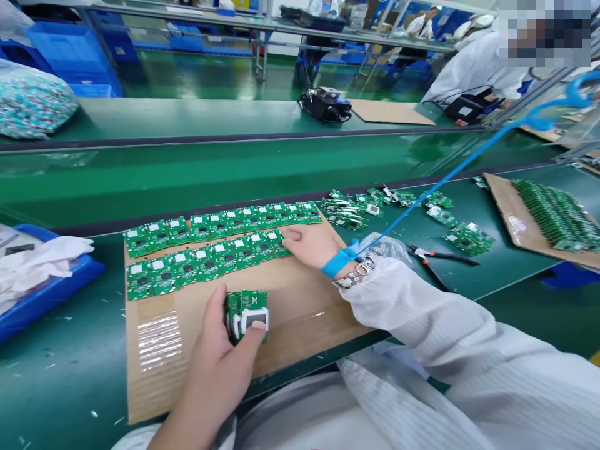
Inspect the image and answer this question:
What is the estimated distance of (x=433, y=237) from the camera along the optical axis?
19.32 inches

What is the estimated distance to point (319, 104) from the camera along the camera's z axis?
2.464ft

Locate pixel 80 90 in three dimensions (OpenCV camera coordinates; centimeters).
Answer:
(-114.6, -93.0, 89.5)

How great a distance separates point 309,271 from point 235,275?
0.117 meters

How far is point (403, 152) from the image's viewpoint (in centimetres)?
159.7

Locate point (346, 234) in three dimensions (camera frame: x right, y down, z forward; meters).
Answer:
(0.098, 0.028, 0.448)

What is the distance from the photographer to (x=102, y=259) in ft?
0.926

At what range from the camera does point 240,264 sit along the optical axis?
30.3 centimetres

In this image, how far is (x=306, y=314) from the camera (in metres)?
0.279

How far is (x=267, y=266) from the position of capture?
31.1 cm

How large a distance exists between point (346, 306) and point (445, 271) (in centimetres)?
26.9

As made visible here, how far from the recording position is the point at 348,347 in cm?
30.2

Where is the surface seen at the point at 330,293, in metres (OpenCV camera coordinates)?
(0.045, 0.140, 0.310)

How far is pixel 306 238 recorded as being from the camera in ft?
0.941

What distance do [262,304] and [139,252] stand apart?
225mm
